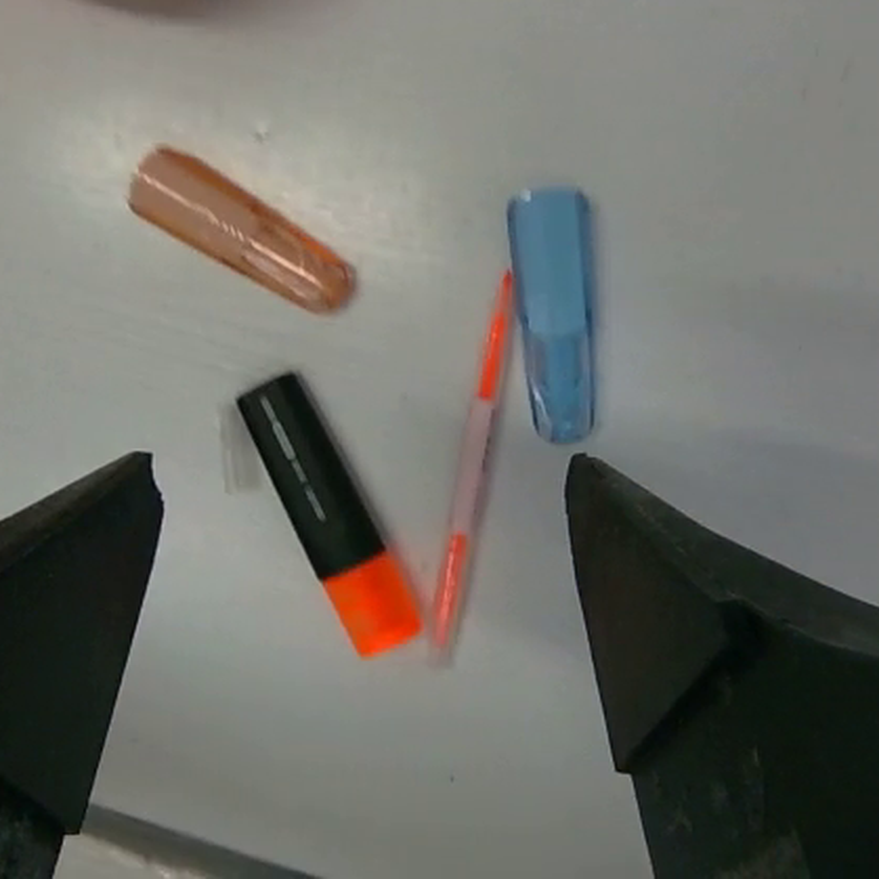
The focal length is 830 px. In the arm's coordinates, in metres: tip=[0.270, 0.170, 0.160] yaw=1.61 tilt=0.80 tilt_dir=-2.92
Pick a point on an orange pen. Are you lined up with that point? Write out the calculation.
Orange pen: at (473, 464)
Spot straight below the gripper: (454, 389)
Gap right in the image ≈ 0.007 m
Gap up in the image ≈ -0.026 m
Image right, in the arm's axes = (cos(yaw), sin(yaw)) = (cos(1.61), sin(1.61)) = (-0.039, 0.999)
Image up, in the arm's axes = (-sin(yaw), cos(yaw)) = (-0.999, -0.039)
Move = gap right × image right + gap up × image up = 0.007 × (-0.039, 0.999) + (-0.026) × (-0.999, -0.039) = (0.026, 0.008) m
New position = tip + move = (0.270, 0.170) + (0.026, 0.008) = (0.296, 0.178) m
Distance to move = √(0.026² + 0.008²) = 0.027 m
Lined up (within 0.02 m)? 0.027 ≥ 0.02, so no
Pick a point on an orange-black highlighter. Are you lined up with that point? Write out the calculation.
Orange-black highlighter: at (361, 575)
Spot straight below the gripper: (454, 389)
Gap right in the image ≈ -0.031 m
Gap up in the image ≈ -0.064 m
Image right, in the arm's axes = (cos(yaw), sin(yaw)) = (cos(1.61), sin(1.61)) = (-0.039, 0.999)
Image up, in the arm's axes = (-sin(yaw), cos(yaw)) = (-0.999, -0.039)
Move = gap right × image right + gap up × image up = -0.031 × (-0.039, 0.999) + (-0.064) × (-0.999, -0.039) = (0.065, -0.028) m
New position = tip + move = (0.270, 0.170) + (0.065, -0.028) = (0.335, 0.142) m
Distance to move = √(0.065² + (-0.028)²) = 0.071 m
Lined up (within 0.02 m)? 0.071 ≥ 0.02, so no
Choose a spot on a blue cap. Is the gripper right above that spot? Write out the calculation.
Blue cap: at (552, 217)
Spot straight below the gripper: (454, 389)
Gap right in the image ≈ 0.033 m
Gap up in the image ≈ 0.059 m
Image right, in the arm's axes = (cos(yaw), sin(yaw)) = (cos(1.61), sin(1.61)) = (-0.039, 0.999)
Image up, in the arm's axes = (-sin(yaw), cos(yaw)) = (-0.999, -0.039)
Move = gap right × image right + gap up × image up = 0.033 × (-0.039, 0.999) + 0.059 × (-0.999, -0.039) = (-0.060, 0.031) m
New position = tip + move = (0.270, 0.170) + (-0.060, 0.031) = (0.210, 0.201) m
Distance to move = √((-0.060)² + 0.031²) = 0.068 m
Lined up (within 0.02 m)? 0.068 ≥ 0.02, so no
